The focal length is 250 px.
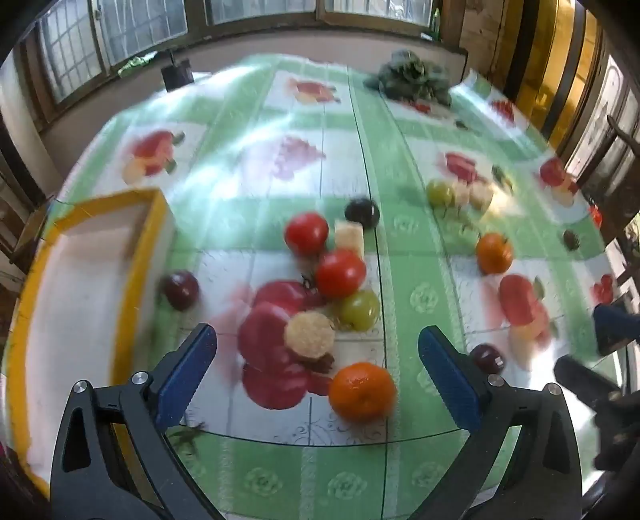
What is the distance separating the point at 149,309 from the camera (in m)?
0.147

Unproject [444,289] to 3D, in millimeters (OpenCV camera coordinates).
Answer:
(97, 22, 171)

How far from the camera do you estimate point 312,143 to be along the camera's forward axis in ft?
0.895

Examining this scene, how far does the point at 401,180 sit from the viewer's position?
237 millimetres

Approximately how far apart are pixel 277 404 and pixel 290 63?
1.796 ft

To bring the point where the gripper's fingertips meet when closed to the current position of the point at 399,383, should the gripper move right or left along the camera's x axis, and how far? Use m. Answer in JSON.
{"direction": "right", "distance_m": 0.052}

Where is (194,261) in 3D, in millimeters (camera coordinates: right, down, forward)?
(-100, 1, 185)

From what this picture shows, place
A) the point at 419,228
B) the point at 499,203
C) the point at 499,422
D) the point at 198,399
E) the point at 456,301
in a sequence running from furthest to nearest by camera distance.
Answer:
the point at 499,203 > the point at 419,228 > the point at 456,301 > the point at 198,399 > the point at 499,422

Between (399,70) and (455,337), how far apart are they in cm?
45.1

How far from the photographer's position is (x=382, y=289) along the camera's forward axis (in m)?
0.172

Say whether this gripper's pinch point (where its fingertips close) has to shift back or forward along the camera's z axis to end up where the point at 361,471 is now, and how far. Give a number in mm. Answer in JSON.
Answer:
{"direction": "back", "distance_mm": 25}

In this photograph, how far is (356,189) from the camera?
0.741ft

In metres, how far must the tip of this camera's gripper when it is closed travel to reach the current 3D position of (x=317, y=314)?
0.018

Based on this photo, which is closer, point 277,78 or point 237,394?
point 237,394

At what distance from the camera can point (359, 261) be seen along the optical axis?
0.159 meters

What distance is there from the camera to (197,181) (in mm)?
239

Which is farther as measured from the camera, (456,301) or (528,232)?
(528,232)

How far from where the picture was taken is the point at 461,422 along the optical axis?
61 millimetres

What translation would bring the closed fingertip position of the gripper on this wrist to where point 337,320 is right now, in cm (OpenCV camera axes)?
(1.4, 0.4, 2.9)

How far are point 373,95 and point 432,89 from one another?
0.123 m

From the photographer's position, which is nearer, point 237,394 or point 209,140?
point 237,394

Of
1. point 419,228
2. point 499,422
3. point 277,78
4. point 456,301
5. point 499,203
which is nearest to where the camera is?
point 499,422

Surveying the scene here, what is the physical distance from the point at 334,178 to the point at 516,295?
0.208 m

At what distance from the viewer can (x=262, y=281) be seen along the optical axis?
0.175 m

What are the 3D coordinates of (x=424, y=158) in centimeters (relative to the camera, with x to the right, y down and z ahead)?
(13.2, -12.7, 26.5)

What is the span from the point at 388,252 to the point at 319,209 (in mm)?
71

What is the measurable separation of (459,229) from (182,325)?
0.812 feet
